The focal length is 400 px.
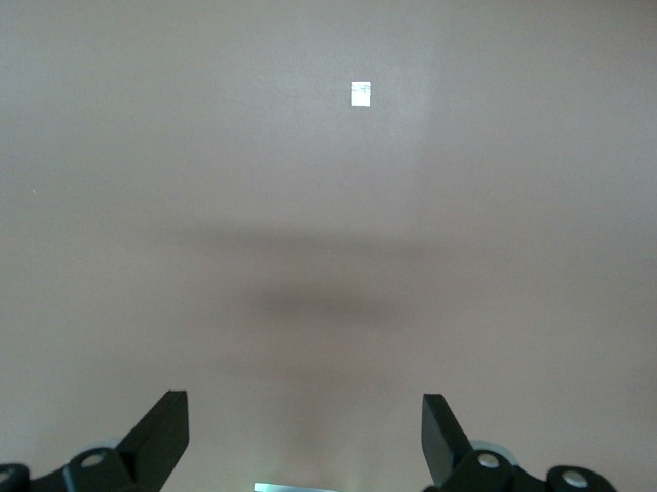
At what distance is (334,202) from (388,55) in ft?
0.653

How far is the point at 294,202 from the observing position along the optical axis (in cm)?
55.1

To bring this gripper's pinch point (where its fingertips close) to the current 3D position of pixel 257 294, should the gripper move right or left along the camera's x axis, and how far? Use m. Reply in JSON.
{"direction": "left", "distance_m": 0.100}

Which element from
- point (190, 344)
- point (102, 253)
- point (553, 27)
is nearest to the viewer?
point (553, 27)

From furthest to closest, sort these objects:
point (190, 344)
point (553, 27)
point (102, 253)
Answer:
1. point (190, 344)
2. point (102, 253)
3. point (553, 27)

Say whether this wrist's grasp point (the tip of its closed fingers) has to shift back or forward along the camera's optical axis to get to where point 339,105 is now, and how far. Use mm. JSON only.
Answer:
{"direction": "forward", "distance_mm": 353}

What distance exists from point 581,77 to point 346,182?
329 millimetres

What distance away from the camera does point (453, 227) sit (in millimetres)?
558

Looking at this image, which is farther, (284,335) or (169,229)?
(284,335)

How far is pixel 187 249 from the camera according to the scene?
22.50 inches

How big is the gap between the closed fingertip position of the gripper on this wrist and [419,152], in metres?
0.435

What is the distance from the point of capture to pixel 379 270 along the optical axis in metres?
0.576

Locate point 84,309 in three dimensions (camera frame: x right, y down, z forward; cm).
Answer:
(-37.4, 8.9, 59.8)

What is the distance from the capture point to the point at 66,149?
0.536 m

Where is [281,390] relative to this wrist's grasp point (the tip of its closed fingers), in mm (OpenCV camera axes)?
(-69, 160, 466)

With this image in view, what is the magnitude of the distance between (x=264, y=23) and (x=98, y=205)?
13.22 inches

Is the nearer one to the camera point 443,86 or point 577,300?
point 443,86

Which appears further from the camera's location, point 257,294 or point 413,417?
point 413,417

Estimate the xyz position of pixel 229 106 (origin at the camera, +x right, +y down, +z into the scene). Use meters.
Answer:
(-0.134, -0.189, 0.519)

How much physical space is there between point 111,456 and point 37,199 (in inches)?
23.06

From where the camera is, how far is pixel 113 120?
525mm

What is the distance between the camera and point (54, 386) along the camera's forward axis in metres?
0.634

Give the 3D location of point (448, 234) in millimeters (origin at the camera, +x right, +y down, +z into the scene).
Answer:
(164, -23, 561)

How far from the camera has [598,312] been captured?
0.588 m

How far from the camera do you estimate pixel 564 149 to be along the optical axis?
0.528m

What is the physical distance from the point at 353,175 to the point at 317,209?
0.068 meters

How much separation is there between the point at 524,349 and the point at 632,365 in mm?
173
